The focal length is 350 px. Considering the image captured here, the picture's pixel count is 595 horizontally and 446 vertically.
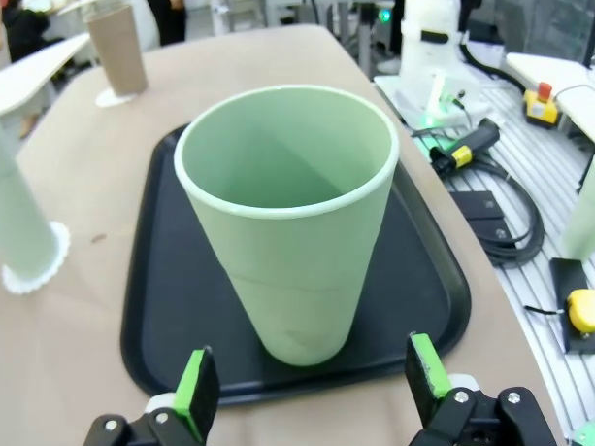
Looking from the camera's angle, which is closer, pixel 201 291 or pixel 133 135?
pixel 201 291

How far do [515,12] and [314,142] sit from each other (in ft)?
12.420

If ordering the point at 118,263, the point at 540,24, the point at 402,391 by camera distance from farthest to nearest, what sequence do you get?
the point at 540,24 → the point at 118,263 → the point at 402,391

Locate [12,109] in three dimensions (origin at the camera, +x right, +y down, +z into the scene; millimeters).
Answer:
(-746, -303, 675)

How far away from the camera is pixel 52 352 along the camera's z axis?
234 millimetres

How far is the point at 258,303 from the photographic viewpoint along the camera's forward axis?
0.157 m

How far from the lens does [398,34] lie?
7.430ft

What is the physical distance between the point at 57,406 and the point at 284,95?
10.75 inches

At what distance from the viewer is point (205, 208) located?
11.2cm

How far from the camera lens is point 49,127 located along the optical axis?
51.0 cm

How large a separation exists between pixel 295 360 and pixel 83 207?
0.298 metres

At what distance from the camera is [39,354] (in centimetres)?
23.2

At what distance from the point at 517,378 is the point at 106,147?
529 mm

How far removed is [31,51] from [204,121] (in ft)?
11.557

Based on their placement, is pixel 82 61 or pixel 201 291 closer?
pixel 201 291

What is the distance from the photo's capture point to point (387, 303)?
25.5 centimetres

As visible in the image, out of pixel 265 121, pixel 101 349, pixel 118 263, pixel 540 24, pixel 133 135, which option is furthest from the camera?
pixel 540 24

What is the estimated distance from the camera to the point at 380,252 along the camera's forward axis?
0.287 meters

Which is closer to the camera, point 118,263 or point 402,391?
point 402,391

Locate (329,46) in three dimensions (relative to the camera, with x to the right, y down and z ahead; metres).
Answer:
(0.061, -0.332, 0.608)

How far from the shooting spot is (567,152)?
60.9 cm

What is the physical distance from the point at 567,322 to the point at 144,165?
1.880ft

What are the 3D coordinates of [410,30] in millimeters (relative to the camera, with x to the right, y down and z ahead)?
(218, -371, 591)
